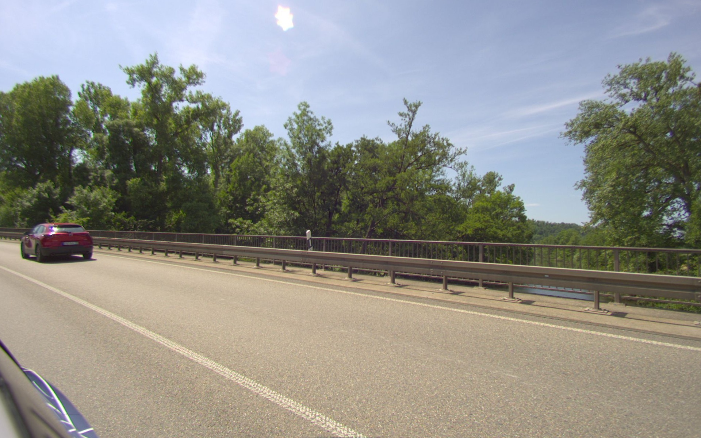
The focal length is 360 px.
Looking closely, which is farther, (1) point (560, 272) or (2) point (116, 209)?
(2) point (116, 209)

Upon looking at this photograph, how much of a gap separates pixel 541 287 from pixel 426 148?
71.0 ft

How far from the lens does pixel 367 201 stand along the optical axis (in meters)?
29.7

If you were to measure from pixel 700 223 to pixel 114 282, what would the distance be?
49.4 m

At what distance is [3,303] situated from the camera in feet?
23.6

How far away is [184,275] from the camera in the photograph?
10877mm

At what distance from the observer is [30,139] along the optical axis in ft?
183

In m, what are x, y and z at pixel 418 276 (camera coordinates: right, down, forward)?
(1.84, 1.43, 9.10)

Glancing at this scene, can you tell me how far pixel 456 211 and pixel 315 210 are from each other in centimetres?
3234

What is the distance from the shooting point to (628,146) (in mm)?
49809

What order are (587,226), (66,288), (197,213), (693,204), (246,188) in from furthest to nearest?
(246,188) > (197,213) > (587,226) > (693,204) > (66,288)

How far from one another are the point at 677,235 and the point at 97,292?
56036mm

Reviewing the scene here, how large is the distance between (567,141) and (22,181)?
87739mm

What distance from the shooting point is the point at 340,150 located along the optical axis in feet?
114

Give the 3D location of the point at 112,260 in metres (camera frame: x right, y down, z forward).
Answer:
(-10.06, 1.79, 15.75)

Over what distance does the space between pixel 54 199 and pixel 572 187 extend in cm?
9010

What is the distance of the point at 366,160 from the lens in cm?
2876

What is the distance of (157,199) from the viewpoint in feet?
182

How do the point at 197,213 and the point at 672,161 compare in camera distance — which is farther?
the point at 197,213

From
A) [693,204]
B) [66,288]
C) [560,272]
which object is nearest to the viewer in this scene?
[560,272]

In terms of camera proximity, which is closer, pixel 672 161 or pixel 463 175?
pixel 672 161

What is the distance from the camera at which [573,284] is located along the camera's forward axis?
5.80 meters

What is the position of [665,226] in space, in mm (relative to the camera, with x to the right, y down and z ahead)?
(36488, 948, 41508)
